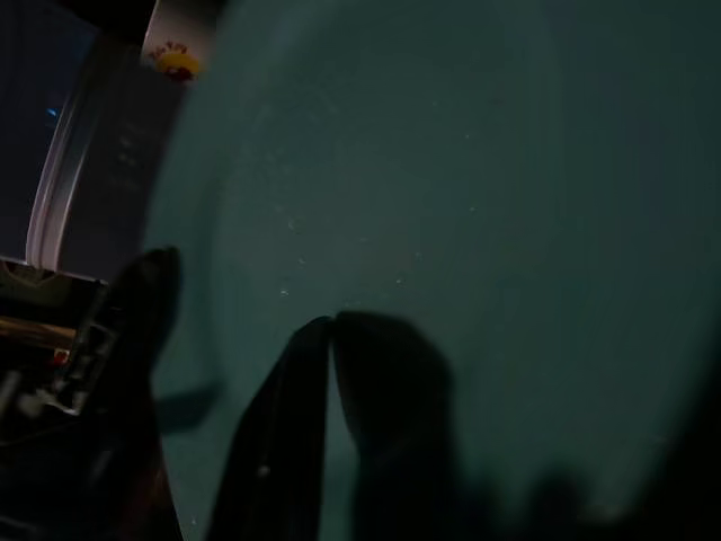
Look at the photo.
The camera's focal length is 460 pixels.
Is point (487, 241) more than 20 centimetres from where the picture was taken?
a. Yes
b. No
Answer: b
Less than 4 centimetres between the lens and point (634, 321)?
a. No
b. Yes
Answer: a
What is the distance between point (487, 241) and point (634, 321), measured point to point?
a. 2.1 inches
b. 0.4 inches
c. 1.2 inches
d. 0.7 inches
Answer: c
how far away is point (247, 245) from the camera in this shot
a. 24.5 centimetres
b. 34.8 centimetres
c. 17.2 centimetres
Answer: c
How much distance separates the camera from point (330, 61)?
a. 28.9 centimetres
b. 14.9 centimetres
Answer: b
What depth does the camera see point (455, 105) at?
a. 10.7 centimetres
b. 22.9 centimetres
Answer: a
